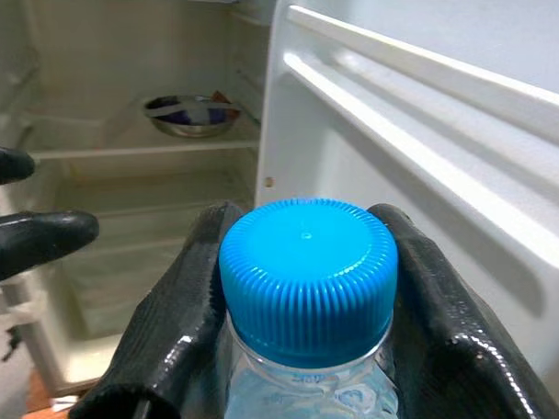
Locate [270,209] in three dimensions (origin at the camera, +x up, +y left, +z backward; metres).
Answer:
(0.000, 0.002, -0.079)

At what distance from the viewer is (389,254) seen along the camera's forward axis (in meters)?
0.066

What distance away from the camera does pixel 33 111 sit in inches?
20.68

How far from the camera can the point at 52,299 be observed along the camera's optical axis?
1.797ft

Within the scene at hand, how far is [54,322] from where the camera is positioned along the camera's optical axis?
22.09 inches

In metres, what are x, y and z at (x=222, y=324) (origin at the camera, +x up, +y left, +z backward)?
(-0.019, 0.009, -0.062)

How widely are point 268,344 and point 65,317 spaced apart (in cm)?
66.4

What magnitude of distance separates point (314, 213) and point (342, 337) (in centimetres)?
2.5

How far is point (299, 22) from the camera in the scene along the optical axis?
0.326m

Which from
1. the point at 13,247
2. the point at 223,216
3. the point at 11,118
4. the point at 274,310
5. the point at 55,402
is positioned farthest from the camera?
the point at 55,402

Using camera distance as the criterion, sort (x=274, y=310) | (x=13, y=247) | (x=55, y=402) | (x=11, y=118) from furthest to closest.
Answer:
1. (x=55, y=402)
2. (x=11, y=118)
3. (x=13, y=247)
4. (x=274, y=310)

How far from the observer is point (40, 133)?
54.0 cm

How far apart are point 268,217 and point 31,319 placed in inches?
22.50

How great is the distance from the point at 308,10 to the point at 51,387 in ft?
2.403

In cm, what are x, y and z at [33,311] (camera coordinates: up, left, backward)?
(-14.0, 34.0, -50.7)

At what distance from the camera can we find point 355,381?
70 millimetres

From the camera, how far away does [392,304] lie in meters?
0.068

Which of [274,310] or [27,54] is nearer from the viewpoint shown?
[274,310]

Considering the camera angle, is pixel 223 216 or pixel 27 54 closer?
pixel 223 216

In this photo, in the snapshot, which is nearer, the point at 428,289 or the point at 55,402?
the point at 428,289

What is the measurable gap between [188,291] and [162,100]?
0.675 m

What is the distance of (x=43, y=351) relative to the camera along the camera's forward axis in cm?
56.7
